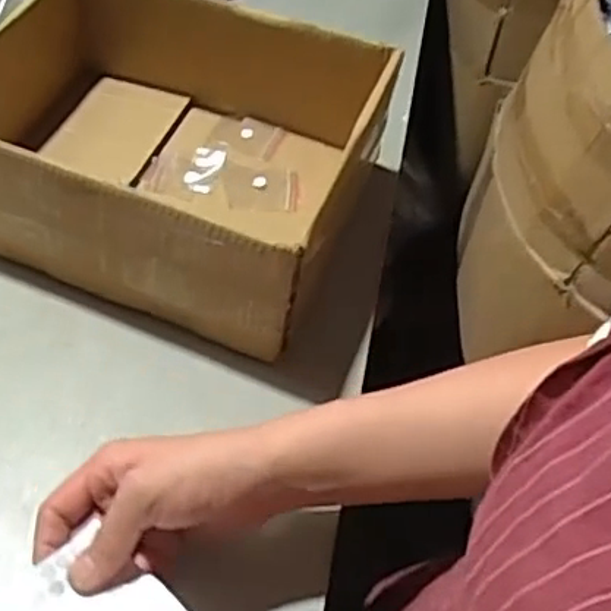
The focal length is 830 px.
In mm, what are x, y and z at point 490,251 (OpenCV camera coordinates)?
(176, -56, 857)

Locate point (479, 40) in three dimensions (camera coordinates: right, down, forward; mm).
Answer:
(214, -338, 1075)

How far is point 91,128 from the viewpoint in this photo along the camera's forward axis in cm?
73.5

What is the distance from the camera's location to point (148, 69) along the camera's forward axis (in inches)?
29.42

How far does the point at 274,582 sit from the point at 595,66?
0.507 meters

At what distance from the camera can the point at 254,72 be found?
2.317 ft

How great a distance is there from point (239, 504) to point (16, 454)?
18.0 cm

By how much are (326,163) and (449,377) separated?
1.012 feet

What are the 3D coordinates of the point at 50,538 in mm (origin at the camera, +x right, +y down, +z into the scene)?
(-145, 131, 460)

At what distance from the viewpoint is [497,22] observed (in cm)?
104.3

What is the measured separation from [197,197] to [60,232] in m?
0.148

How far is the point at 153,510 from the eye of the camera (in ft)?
1.453

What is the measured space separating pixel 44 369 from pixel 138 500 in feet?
0.627

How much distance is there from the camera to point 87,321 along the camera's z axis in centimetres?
61.8

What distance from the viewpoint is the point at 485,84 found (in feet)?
3.604

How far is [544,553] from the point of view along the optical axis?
9.79 inches

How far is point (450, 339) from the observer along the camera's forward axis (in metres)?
1.311

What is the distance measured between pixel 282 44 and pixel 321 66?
0.038 meters
